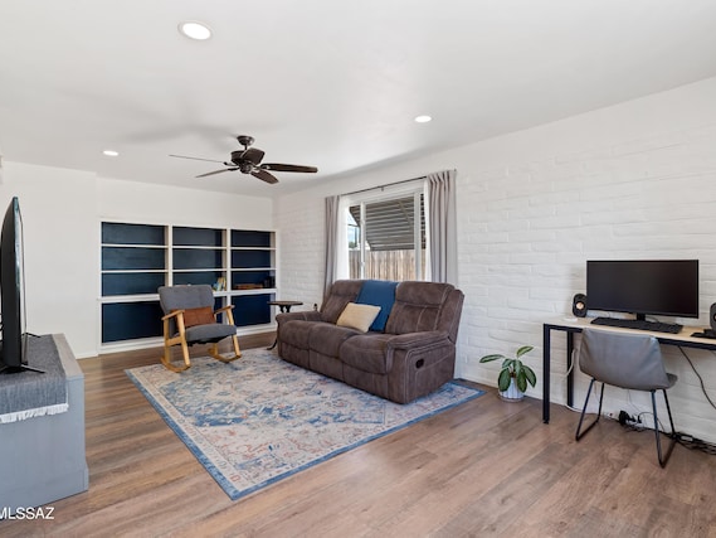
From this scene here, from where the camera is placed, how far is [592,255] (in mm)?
3125

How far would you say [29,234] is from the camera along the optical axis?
4376mm

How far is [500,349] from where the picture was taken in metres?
3.71

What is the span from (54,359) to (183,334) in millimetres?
1887

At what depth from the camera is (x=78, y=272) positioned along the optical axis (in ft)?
15.3

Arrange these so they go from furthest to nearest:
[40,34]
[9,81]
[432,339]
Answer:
[432,339]
[9,81]
[40,34]

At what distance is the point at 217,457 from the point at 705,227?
3.50m

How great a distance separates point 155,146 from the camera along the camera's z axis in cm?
384

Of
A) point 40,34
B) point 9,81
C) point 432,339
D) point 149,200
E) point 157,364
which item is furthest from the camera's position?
point 149,200

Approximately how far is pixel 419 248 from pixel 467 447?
248 centimetres

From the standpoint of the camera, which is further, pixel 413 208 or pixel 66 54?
pixel 413 208

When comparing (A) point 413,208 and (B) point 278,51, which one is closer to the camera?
(B) point 278,51

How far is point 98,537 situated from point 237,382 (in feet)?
6.87

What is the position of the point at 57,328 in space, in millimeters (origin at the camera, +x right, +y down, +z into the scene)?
(-3646, 716, 4561)

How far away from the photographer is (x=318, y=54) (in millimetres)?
2213

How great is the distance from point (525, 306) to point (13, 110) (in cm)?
448

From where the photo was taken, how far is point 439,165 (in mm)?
4187

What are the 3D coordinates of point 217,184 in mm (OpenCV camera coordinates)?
(-2102, -1255, 5672)

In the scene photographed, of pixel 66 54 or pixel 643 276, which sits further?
pixel 643 276

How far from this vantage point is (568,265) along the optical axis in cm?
326

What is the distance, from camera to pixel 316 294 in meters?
5.96

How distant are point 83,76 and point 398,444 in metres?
3.12

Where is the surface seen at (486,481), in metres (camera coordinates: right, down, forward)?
(0.70, 1.16, 2.13)
